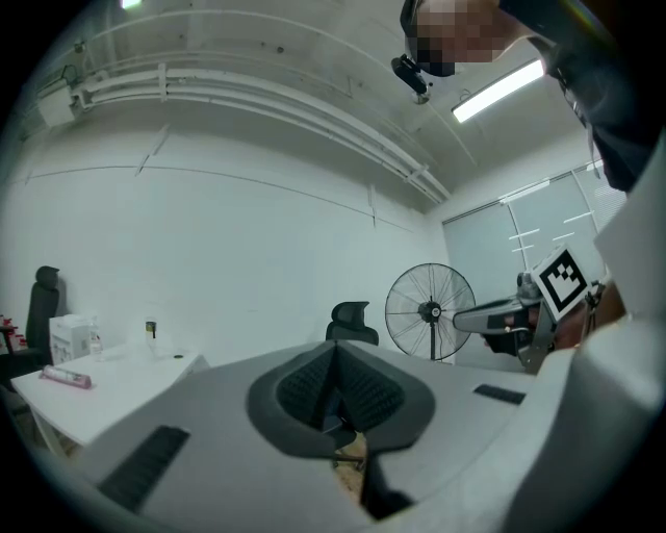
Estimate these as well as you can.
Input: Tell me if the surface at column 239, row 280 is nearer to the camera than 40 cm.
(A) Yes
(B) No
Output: (B) No
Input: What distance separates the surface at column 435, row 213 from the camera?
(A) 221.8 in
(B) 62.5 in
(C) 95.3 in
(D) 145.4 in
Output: (C) 95.3 in
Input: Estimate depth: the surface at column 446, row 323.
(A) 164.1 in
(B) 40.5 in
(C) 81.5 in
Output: (B) 40.5 in
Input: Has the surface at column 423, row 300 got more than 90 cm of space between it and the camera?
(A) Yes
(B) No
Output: (A) Yes
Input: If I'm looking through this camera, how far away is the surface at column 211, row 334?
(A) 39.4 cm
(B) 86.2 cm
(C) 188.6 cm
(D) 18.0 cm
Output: (B) 86.2 cm
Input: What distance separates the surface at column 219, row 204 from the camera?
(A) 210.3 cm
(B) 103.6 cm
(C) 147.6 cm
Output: (B) 103.6 cm
